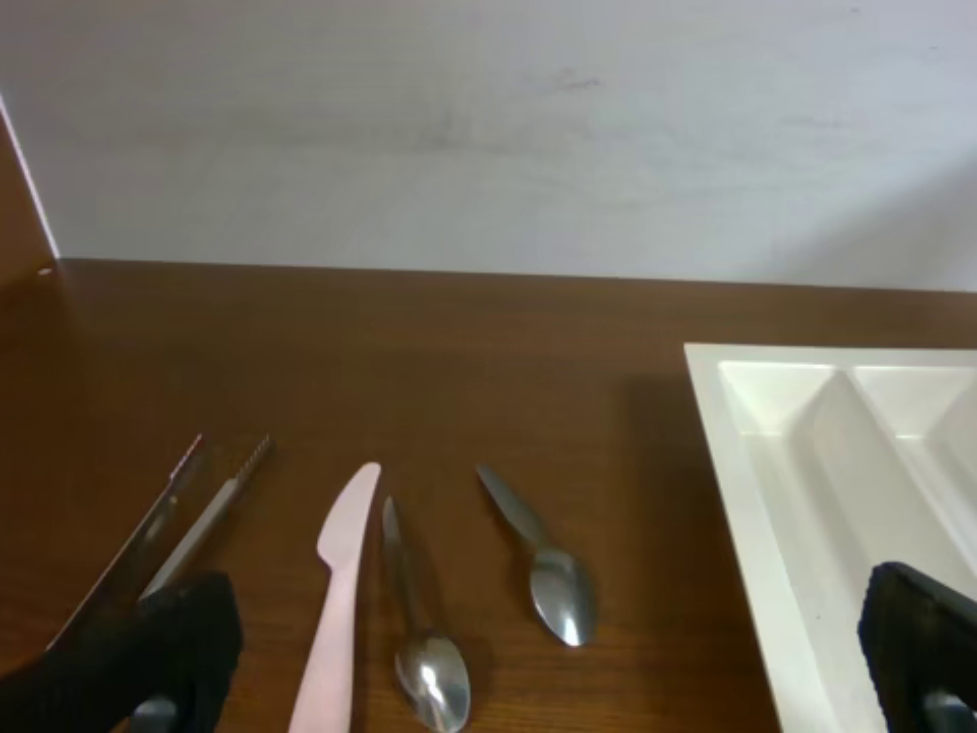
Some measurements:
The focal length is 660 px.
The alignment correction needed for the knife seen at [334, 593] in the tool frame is 10.1cm left and 15.3cm down.
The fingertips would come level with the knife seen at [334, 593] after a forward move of 15.4cm.
